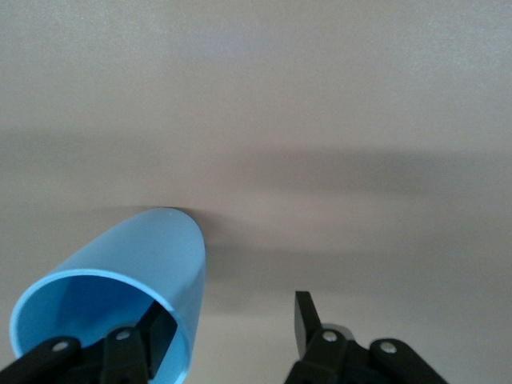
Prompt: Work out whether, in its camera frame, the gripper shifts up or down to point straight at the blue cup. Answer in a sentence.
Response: To aim directly at the blue cup, the end effector must shift, in its own camera frame, up.

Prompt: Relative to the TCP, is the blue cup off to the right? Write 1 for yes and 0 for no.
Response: 0

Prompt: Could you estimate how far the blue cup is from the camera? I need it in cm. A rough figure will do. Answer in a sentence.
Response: The blue cup sits 14 cm from the camera.

